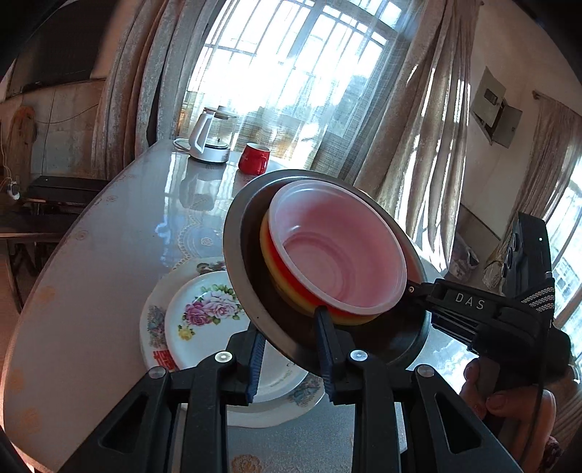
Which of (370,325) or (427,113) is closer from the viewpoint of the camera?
(370,325)

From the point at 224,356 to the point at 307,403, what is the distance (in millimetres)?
139

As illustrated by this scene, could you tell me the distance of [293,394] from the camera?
6.97 inches

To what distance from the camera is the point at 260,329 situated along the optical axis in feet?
0.336

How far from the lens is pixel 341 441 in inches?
6.90

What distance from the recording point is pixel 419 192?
3.432 ft

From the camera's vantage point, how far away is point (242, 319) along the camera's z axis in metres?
0.244

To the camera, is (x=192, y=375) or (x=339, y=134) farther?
(x=339, y=134)

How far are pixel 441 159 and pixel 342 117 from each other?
0.635 meters

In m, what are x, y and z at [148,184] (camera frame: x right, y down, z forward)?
(-0.316, -0.156, 0.415)

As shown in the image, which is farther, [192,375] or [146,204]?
[146,204]

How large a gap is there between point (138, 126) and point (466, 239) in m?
2.820

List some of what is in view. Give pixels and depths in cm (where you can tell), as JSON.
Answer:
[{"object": "larger patterned plate", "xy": [152, 328], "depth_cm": 17.0}, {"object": "table", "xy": [108, 233], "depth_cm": 27.1}, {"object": "metal basin", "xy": [250, 269]}]

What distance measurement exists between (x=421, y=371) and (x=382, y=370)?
1.6 centimetres

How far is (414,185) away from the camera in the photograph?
104.7 centimetres

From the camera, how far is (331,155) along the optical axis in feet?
3.829

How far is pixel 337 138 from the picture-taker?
111.7 centimetres

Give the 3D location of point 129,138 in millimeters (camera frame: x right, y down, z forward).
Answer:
(-784, -566, 780)
